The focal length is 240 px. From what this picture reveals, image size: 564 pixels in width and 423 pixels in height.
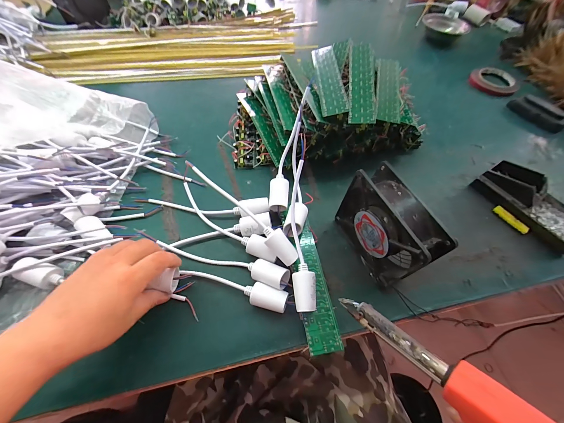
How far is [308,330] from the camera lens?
28.1cm

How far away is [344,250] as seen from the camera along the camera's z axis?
354mm

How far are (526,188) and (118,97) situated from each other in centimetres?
66.3

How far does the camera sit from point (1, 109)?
326 millimetres

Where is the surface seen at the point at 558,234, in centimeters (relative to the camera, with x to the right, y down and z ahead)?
(41.8, 3.5, 36.6)

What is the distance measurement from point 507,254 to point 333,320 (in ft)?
0.943

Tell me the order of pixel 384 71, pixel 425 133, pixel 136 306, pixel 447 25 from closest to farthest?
pixel 136 306, pixel 384 71, pixel 425 133, pixel 447 25

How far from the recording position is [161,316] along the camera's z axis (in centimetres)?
29.0

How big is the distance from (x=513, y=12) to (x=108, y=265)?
131.3 centimetres

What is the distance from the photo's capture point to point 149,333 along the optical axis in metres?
0.283

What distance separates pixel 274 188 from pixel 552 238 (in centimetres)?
41.5

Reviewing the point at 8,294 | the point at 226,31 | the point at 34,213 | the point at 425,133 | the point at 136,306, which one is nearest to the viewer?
the point at 136,306

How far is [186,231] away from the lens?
0.354 m

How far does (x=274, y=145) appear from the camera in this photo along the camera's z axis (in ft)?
1.346

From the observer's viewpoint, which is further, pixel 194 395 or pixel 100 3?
pixel 100 3

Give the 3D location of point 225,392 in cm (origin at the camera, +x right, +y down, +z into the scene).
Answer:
(-9.9, 31.9, 42.6)

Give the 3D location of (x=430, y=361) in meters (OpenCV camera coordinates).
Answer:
(0.118, 0.119, 0.192)

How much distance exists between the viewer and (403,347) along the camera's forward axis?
0.675 feet

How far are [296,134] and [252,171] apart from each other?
0.342 feet

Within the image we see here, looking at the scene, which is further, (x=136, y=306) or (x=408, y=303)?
(x=408, y=303)

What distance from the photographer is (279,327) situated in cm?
29.4

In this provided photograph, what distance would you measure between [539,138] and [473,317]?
0.897 meters

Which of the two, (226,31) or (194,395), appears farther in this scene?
(226,31)
